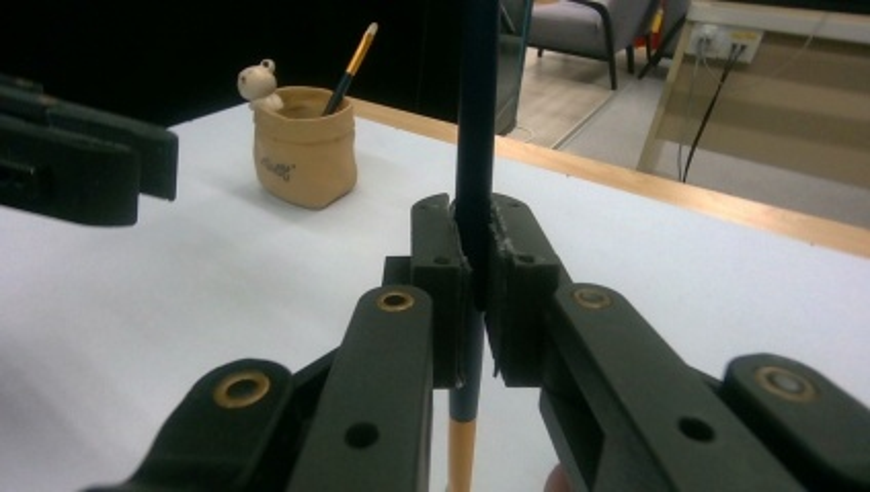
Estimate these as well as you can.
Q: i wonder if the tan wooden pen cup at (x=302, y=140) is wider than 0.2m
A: Nope.
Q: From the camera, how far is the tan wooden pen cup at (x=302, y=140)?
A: 12.9in.
